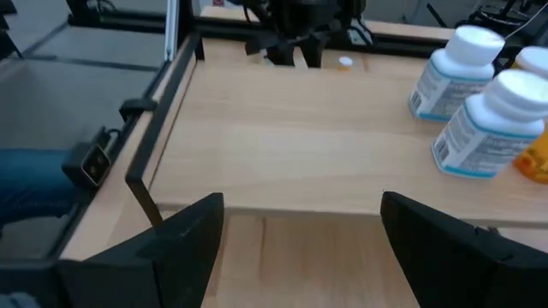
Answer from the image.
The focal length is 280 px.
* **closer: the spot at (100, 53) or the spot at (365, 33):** The spot at (365, 33).
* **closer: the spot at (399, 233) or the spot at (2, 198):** The spot at (399, 233).
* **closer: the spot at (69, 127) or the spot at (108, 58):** The spot at (69, 127).
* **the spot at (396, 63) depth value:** 63.6 cm.
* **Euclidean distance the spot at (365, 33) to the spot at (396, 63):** 10.2 cm.
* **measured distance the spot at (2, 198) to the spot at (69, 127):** 123.5 cm.
